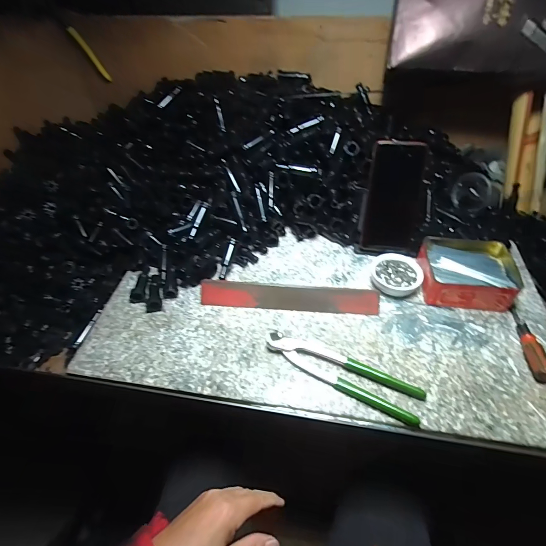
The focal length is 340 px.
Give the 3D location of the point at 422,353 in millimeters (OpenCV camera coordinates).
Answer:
(198, 107, 455)

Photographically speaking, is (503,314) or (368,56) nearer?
(503,314)

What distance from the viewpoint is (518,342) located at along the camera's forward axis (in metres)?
0.461

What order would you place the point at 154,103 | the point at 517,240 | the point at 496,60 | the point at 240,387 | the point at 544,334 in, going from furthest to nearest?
the point at 154,103 > the point at 517,240 > the point at 496,60 > the point at 544,334 > the point at 240,387

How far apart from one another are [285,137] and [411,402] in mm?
468

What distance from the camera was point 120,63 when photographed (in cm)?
74.5

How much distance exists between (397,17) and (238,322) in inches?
21.20

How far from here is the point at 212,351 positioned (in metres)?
0.466

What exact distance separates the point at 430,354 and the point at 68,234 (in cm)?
57.4

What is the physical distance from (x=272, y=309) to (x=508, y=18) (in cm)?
54.5

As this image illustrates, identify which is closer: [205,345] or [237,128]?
[205,345]

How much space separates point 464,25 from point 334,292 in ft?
1.474

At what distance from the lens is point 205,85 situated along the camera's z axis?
699mm

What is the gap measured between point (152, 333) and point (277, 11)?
67.2 centimetres

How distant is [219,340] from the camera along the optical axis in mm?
477

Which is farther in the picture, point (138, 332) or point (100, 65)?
point (100, 65)

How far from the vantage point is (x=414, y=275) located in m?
0.530

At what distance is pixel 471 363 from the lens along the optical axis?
1.460 feet

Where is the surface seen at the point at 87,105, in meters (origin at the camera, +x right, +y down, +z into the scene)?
(-0.427, -0.385, 0.791)

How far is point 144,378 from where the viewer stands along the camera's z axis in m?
0.439

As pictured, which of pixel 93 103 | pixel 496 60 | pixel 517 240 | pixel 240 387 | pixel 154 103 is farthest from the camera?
pixel 93 103

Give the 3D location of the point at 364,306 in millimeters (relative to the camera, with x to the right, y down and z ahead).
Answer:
(133, 49, 501)

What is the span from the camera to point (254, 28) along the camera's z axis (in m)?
0.654
